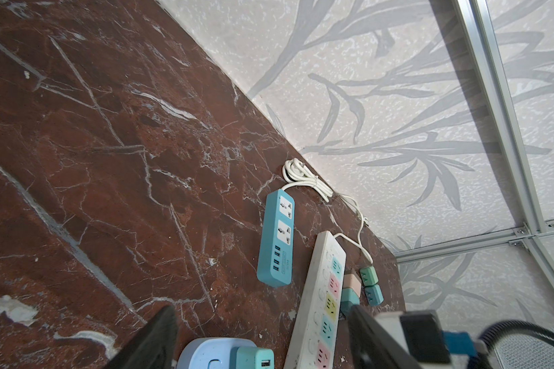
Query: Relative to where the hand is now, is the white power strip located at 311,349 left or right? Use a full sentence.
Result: In this image, the white power strip located at 311,349 sits on the gripper's right.
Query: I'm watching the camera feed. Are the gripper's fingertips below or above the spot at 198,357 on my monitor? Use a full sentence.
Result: In the shot, the gripper's fingertips are above the spot at 198,357.
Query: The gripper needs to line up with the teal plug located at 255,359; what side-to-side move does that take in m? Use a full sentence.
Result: The off-center distance of the teal plug located at 255,359 from the gripper centerline is 0.005 m left.
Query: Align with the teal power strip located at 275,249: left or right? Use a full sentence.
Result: The teal power strip located at 275,249 lies to the gripper's right.
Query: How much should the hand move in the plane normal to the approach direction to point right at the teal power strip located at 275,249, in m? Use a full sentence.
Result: The in-plane displacement from the gripper axis to the teal power strip located at 275,249 amounts to 0.025 m right and 0.156 m down.
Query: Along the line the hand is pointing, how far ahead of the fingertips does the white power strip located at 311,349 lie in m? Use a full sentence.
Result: In the gripper's forward direction, the gap from the tips to the white power strip located at 311,349 measures 0.144 m.
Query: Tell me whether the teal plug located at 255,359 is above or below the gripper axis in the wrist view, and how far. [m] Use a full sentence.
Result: In the gripper frame, the vertical correction needed to align with the teal plug located at 255,359 is 0.155 m down.
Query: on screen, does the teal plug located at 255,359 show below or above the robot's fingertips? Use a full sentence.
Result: In the image, the teal plug located at 255,359 is below the robot's fingertips.
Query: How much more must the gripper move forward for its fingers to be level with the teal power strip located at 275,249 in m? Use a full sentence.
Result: The teal power strip located at 275,249 lies ahead of the gripper tips, along the gripper axis, by 0.226 m.
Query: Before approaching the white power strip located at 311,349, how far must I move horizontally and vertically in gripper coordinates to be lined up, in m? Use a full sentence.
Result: The sideways and vertical offset from the gripper's axis to the white power strip located at 311,349 is 0.078 m right and 0.271 m down.
